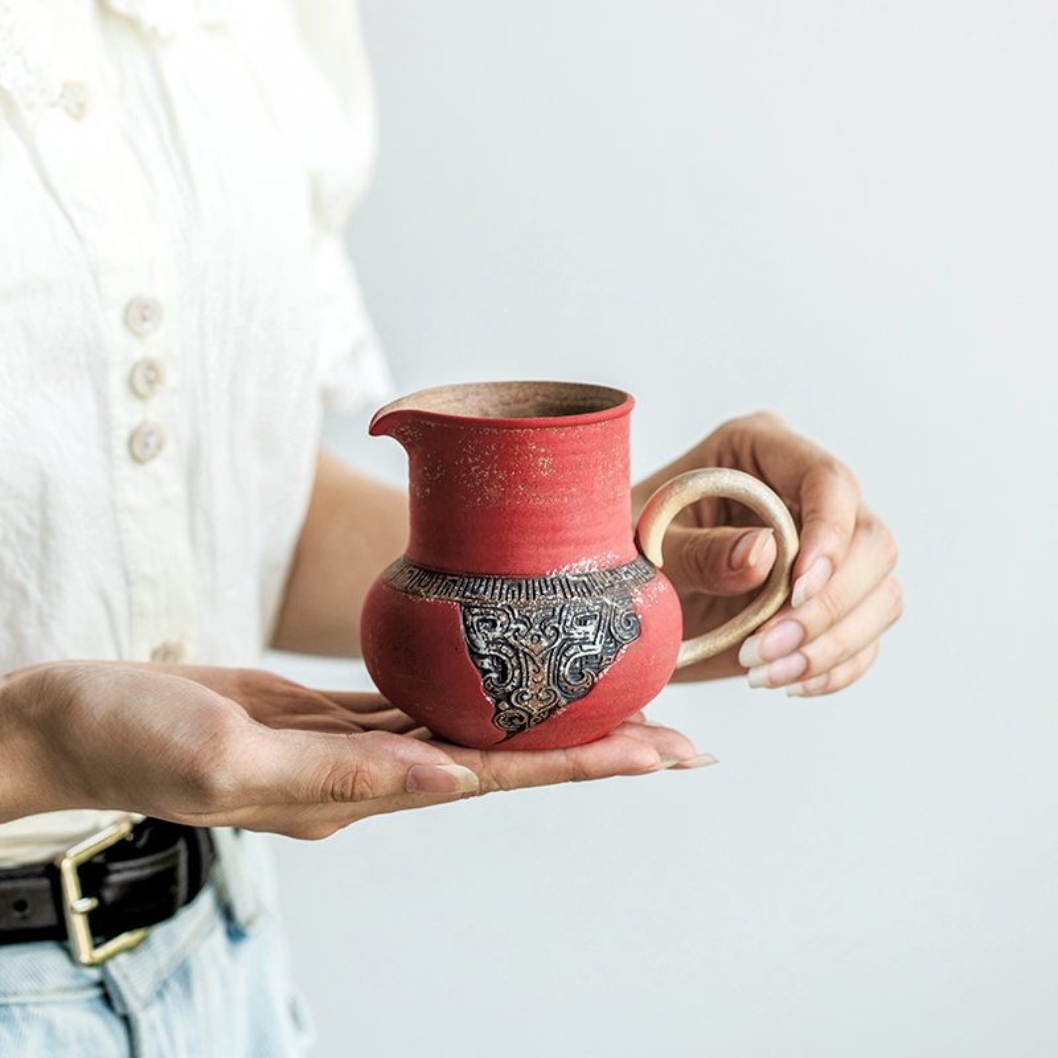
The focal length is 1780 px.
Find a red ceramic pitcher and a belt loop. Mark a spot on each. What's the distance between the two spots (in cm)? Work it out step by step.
Red ceramic pitcher: pixel (536, 569), depth ≈ 49.9 cm
Belt loop: pixel (238, 877), depth ≈ 59.8 cm
Difference across the image ≈ 14.5 cm
Depth difference = 59.8 - 49.9 = 9.9 cm
Straight-line distance = √(difference across the image² + depth difference²) = √(14.5² + 9.9²) = 17.6 cm
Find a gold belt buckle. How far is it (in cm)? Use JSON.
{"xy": [89, 903], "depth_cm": 52.6}
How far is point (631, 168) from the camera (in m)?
0.85
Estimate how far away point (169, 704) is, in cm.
46.5
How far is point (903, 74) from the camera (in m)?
0.83
